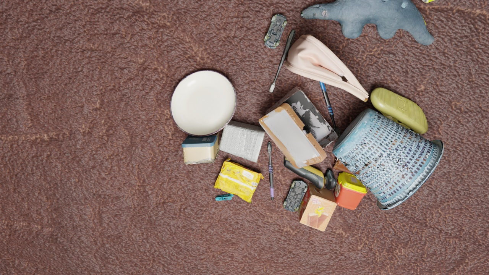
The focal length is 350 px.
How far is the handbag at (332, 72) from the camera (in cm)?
89.2
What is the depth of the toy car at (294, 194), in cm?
105.9
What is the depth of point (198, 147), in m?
0.935
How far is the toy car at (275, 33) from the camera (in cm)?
94.8
